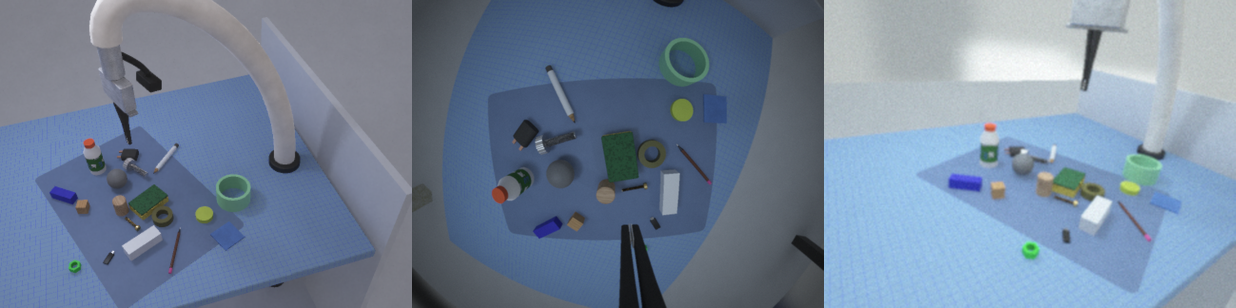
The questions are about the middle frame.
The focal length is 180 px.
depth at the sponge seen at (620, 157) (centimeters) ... 33.3
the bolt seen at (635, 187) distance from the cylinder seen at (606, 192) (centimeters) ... 7.1
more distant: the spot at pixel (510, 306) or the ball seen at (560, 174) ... spot at pixel (510, 306)
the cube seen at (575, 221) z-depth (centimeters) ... 35.8
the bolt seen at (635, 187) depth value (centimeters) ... 36.4
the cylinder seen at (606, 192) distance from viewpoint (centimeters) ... 32.5
